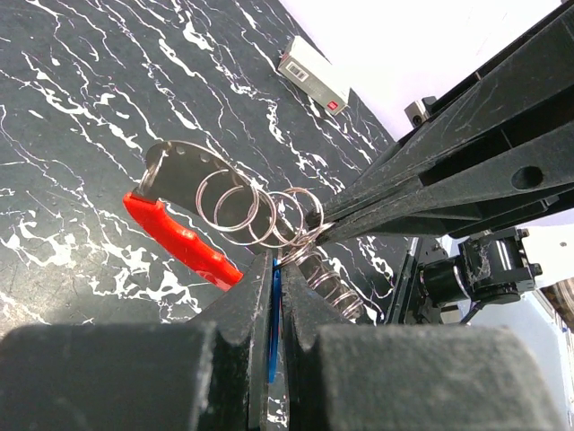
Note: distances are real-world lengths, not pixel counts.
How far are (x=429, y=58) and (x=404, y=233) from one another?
0.539 meters

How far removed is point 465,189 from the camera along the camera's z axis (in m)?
0.129

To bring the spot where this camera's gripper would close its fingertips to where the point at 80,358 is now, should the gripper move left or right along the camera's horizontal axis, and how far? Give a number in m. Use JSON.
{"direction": "left", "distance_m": 0.016}

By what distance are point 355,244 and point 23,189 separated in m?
0.362

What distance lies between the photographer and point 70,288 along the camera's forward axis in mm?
249

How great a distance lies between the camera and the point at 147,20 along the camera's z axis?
15.34 inches

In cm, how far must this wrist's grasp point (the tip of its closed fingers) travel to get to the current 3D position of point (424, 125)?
10.2

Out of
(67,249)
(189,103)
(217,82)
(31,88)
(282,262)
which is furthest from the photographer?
(217,82)

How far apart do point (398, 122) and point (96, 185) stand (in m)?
0.560

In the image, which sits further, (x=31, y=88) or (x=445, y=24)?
(x=445, y=24)

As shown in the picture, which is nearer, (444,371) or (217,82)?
(444,371)

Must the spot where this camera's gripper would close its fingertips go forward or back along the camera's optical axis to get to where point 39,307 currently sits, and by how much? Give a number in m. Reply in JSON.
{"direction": "forward", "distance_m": 0.085}

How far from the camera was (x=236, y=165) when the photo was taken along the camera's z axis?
390 mm

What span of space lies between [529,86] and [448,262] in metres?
0.439

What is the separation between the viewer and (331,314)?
84mm

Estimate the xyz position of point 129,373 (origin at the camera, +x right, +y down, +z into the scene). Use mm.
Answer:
(-13, 14, 31)

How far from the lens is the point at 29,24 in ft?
0.995

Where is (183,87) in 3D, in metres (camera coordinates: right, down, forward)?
(-0.107, -0.143, 0.385)

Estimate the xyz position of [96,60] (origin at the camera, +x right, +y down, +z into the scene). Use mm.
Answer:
(-175, -149, 330)

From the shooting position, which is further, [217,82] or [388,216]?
[217,82]

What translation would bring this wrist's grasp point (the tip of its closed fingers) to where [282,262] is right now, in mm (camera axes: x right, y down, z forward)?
(3, -2, -16)

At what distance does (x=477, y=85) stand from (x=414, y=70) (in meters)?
0.552

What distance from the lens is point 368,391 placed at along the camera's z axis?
30 millimetres

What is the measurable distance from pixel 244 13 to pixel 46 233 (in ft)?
1.371

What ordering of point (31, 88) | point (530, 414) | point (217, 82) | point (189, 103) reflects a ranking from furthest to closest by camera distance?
point (217, 82) → point (189, 103) → point (31, 88) → point (530, 414)

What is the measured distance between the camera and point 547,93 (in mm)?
117

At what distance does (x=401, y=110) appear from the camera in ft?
2.175
